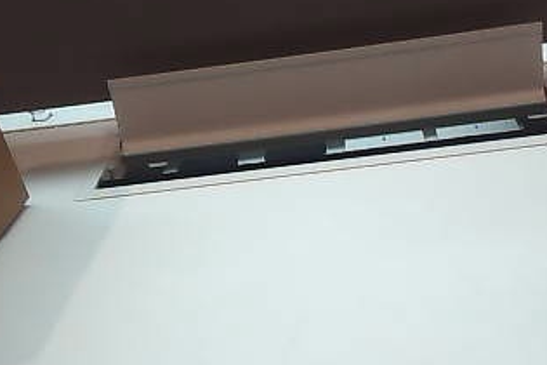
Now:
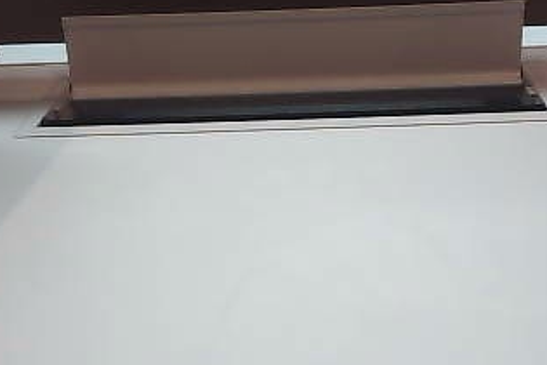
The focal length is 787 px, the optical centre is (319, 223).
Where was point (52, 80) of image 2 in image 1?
[105, 138]
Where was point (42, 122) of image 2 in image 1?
[99, 183]
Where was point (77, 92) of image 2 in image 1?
[128, 148]
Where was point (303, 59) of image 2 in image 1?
[334, 98]
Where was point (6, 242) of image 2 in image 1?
[79, 309]
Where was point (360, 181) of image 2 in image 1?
[396, 221]
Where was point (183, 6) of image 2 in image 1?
[217, 57]
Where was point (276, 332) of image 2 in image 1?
out of view
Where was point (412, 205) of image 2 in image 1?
[447, 242]
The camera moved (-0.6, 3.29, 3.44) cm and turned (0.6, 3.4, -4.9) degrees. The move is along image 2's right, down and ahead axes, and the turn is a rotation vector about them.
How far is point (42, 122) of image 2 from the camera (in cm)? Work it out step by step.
Match in image 1: (99, 183)
Lens distortion: small
Corrected for the turn = (99, 183) rotated by (-0.6, -3.4, 4.9) degrees = (52, 170)
Disparity in y = 170 - 122 = 48 px
Pixels from centre = 170 - 223 = -53 px
Depth = (focal length * move down - pixels from centre * move ahead) / disparity = (787 * 3.29 - (-53) * 3.44) / 48 = (2589.23 - (-182.32)) / 48 = 2771.55 / 48 = 57.7 cm
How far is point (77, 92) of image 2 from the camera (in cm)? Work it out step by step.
Match in image 1: (128, 148)
Lens distortion: small
Corrected for the turn = (128, 148) rotated by (-0.6, -3.4, 4.9) degrees = (85, 137)
Disparity in y = 137 - 92 = 45 px
Pixels from centre = 137 - 223 = -86 px
Depth = (focal length * move down - pixels from centre * move ahead) / disparity = (787 * 3.29 - (-86) * 3.44) / 45 = (2589.23 - (-295.84)) / 45 = 2885.07 / 45 = 64.1 cm
